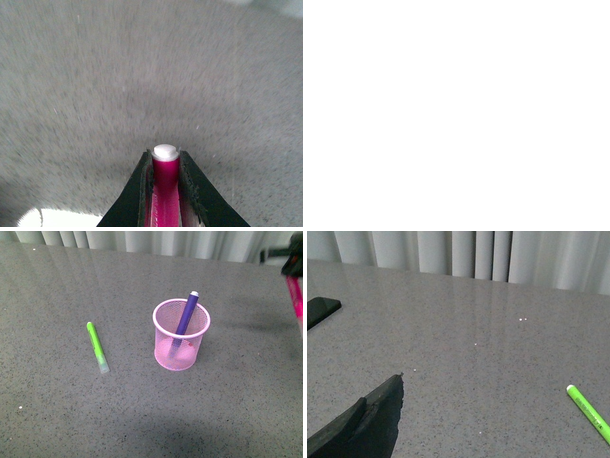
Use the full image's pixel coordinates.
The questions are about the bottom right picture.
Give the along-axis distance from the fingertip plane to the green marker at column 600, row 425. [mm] Approximately 156 millimeters.
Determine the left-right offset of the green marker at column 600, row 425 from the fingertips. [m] It's 0.144 meters to the right.
